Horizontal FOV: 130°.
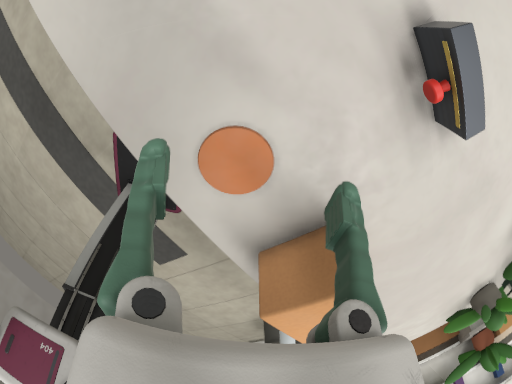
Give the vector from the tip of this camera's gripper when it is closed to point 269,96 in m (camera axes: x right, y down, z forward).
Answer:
(0.017, -0.101, 0.107)

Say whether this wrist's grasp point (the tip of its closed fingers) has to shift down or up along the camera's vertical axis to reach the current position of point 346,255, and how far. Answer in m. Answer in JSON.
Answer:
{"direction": "down", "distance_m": 0.037}

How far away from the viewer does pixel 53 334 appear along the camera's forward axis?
0.915 feet

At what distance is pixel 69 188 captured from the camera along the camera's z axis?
1330 millimetres

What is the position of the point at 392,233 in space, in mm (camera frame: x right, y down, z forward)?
(264, 80, 378)

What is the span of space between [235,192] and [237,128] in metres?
0.093

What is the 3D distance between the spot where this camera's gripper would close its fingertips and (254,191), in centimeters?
18.3

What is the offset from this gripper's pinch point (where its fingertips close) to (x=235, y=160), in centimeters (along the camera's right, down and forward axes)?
(-2.5, -3.2, 14.8)

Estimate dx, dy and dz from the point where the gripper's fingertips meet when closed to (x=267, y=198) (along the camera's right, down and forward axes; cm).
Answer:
(1.8, 1.7, 19.1)

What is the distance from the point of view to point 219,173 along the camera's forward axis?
29.5 cm

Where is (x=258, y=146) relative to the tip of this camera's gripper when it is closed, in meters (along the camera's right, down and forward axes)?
(0.004, -0.048, 0.138)

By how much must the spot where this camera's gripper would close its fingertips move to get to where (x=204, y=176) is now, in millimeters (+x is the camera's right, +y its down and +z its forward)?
(-68, -13, 162)

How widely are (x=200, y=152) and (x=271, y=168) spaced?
9.3 cm

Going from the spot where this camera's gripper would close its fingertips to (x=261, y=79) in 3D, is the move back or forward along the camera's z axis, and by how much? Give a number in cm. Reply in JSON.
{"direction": "forward", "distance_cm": 9.5}

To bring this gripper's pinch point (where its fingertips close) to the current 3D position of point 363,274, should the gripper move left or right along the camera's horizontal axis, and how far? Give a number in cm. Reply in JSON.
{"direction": "right", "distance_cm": 4.5}

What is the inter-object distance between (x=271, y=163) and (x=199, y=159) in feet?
0.304

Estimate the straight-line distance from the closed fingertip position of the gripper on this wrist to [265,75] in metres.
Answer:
0.153

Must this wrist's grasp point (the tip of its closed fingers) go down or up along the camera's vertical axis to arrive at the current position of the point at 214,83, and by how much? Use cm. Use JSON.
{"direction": "up", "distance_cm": 11.5}

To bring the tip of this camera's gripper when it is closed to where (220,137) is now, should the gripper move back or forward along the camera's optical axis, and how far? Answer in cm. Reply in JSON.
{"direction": "forward", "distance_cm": 13.1}

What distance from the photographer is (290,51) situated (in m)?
0.212
